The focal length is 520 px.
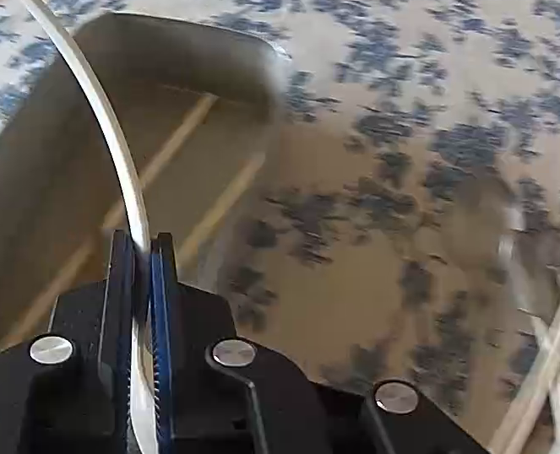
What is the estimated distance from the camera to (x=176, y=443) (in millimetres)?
73

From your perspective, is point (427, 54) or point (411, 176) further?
point (427, 54)

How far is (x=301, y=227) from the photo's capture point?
0.263m

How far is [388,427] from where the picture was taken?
0.246 feet

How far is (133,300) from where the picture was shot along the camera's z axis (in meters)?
0.100

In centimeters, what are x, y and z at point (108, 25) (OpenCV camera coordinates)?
(-9.3, -11.1, 26.2)

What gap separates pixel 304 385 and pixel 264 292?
16.6 centimetres

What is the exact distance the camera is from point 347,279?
0.251 metres

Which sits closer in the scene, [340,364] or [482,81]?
[340,364]

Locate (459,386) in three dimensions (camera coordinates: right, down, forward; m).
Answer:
(0.087, 0.076, 0.227)

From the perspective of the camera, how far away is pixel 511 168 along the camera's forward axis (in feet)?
0.942

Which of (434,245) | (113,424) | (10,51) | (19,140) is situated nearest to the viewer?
(113,424)

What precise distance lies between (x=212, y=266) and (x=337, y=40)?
7.00 inches

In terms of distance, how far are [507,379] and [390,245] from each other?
92 millimetres

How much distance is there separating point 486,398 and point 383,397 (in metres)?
0.175

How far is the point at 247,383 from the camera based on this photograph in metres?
0.080

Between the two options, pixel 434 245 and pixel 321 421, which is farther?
pixel 434 245

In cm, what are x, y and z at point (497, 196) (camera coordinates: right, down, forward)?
(12.5, -1.2, 27.7)

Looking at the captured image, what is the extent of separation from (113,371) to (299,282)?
173mm

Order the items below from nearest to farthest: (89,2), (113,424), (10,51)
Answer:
1. (113,424)
2. (10,51)
3. (89,2)

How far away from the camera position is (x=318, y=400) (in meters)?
0.078

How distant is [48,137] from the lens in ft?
0.835

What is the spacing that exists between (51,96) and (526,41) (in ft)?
1.074
